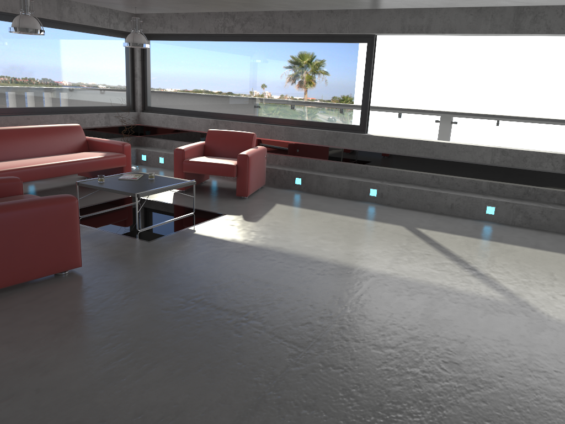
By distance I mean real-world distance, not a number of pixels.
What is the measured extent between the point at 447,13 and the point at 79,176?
6180 mm

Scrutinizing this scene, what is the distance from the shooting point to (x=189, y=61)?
30.1 feet

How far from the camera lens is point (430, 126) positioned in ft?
31.3

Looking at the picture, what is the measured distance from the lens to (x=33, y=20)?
5745 mm

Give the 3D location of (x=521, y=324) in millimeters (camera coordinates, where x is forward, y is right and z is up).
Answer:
(3692, 1801, -851)

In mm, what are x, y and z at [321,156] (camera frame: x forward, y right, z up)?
(8086, 652, 916)

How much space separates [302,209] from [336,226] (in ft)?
2.84

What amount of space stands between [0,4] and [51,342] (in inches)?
239

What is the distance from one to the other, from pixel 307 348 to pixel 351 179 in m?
4.63

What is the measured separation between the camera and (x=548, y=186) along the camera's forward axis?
6619 millimetres

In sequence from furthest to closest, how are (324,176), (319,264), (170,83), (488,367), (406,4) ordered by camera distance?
(170,83), (324,176), (406,4), (319,264), (488,367)

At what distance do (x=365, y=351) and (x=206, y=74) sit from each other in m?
7.08

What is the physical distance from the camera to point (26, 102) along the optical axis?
7.80m

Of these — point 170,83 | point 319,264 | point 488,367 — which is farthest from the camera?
point 170,83

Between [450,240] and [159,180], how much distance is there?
357 cm

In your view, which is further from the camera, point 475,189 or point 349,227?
point 475,189

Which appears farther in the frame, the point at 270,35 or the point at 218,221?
the point at 270,35

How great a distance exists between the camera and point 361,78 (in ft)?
25.3

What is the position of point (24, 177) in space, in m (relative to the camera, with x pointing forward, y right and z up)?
(5.95, -3.15, 0.42)

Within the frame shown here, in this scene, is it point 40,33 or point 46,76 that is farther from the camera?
point 46,76

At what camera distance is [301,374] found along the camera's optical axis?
9.54ft

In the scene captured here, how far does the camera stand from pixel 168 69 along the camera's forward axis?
31.0 feet

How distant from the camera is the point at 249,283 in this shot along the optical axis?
13.7 ft
